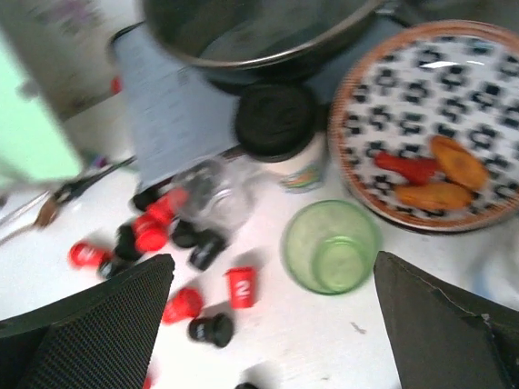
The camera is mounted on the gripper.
How far must the fingertips go to be at the patterned bowl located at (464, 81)? Round it. Reply in plain English.
Approximately 33 cm.
